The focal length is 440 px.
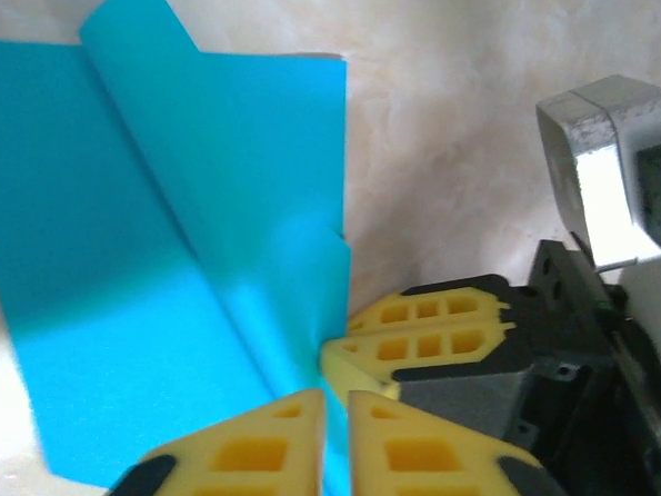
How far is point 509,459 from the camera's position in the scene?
2.49 inches

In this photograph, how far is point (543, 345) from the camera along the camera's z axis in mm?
120

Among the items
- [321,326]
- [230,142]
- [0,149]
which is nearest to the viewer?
[0,149]

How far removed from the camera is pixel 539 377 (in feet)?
0.393

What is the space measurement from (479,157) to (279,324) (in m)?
0.117

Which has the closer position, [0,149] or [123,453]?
[0,149]

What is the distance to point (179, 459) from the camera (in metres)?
0.063

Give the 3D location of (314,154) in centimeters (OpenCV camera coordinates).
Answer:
(-0.5, -2.9, 13.6)

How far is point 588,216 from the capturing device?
103 mm

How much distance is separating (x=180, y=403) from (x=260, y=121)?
0.085 m

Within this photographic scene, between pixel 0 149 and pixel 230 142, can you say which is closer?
pixel 0 149

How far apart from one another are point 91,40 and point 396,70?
9.4 centimetres

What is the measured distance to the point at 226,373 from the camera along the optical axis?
13.7cm

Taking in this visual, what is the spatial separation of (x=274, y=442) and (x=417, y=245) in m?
0.122

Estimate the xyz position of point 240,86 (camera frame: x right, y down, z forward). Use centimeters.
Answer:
(-2.4, -4.3, 11.5)

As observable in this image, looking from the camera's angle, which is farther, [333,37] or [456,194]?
[456,194]

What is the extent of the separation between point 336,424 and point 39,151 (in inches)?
4.86

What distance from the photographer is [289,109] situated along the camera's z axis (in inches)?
4.96

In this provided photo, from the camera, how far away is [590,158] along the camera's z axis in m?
0.097

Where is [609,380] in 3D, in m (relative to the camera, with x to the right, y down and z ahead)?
(0.076, 0.036, 0.117)

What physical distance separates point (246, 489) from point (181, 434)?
8.4 centimetres

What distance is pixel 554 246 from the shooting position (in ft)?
0.541

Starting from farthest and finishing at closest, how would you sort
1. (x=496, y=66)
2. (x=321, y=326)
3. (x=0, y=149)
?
(x=496, y=66) > (x=321, y=326) > (x=0, y=149)
